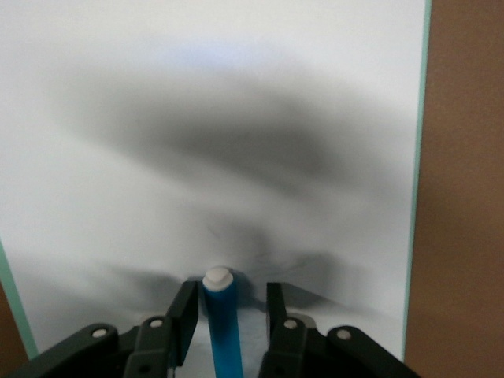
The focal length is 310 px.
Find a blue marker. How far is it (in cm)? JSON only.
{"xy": [219, 285], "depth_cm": 14.9}
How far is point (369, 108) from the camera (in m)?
0.13
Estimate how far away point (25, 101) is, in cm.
14.0
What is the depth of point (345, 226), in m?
0.15
